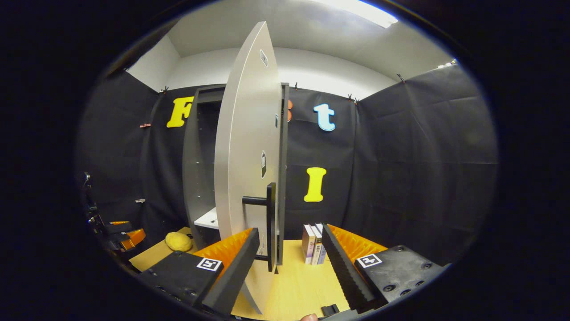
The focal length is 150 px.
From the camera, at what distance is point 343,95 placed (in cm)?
128.2

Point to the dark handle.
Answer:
[270,227]

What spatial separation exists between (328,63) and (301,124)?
1.063 m

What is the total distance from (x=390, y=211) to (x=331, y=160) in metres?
0.710

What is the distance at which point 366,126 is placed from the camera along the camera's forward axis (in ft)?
3.620

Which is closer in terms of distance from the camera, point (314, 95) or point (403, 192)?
point (403, 192)

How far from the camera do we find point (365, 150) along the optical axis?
43.89 inches

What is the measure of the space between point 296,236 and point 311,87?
62.23 inches

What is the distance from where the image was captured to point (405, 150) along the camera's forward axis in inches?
27.70

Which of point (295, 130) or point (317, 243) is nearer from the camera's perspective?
point (317, 243)

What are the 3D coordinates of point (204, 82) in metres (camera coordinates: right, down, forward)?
(-0.816, -0.918, 1.030)

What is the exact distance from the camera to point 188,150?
0.585m

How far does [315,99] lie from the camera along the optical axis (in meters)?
1.185

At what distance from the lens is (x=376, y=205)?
0.941m

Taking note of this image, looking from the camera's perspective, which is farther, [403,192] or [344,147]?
[344,147]

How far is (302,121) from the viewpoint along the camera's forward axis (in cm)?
114.8

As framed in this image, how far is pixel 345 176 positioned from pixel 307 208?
49.9cm

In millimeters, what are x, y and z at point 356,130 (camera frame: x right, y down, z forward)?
(688, -364, 1232)
